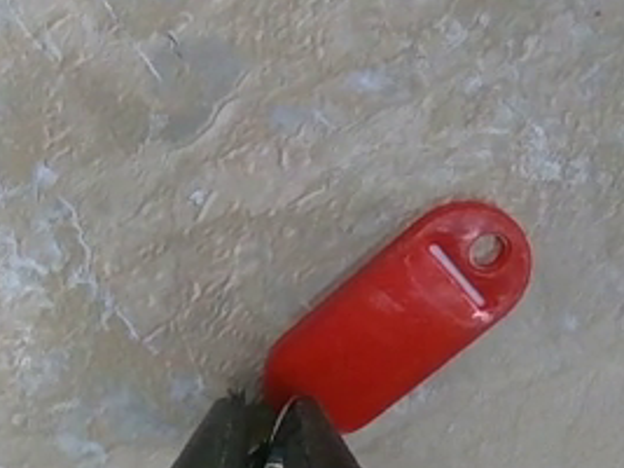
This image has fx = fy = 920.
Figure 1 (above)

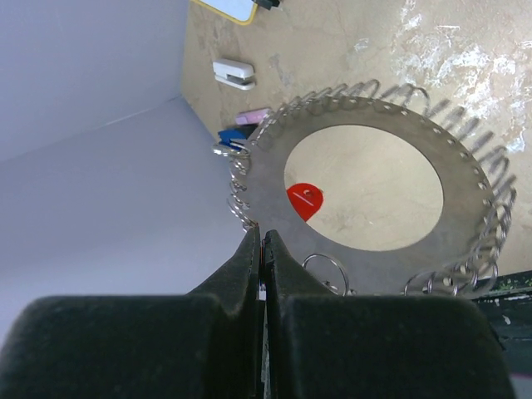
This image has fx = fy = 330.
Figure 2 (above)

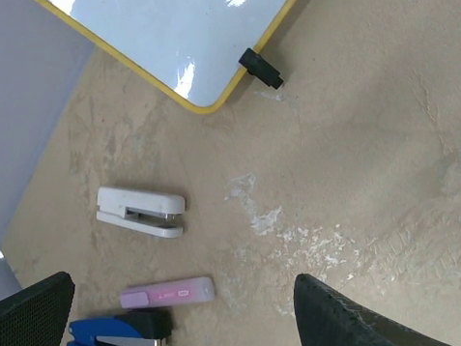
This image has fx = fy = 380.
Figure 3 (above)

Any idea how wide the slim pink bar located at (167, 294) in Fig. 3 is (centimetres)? 2.4 cm
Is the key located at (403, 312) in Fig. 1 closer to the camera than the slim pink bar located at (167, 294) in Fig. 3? yep
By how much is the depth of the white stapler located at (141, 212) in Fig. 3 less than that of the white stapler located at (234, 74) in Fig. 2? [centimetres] 22.3 cm
